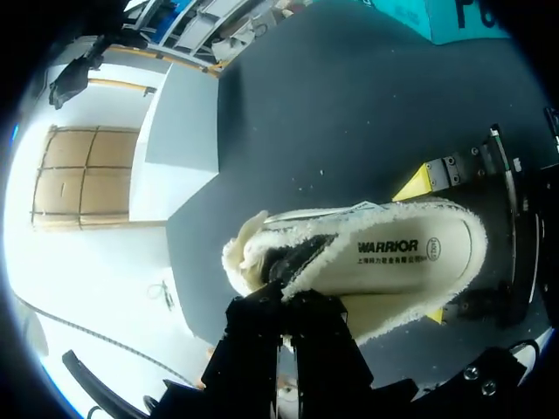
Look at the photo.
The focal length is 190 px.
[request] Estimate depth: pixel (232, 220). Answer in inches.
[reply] 11.3 inches
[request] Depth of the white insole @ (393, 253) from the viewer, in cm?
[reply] 12.6 centimeters
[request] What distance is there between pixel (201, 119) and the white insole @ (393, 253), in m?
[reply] 0.379 meters
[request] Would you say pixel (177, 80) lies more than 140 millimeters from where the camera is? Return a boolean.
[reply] True
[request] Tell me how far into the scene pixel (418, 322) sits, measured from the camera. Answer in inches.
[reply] 4.8 inches
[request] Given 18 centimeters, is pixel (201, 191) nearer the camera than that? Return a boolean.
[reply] False
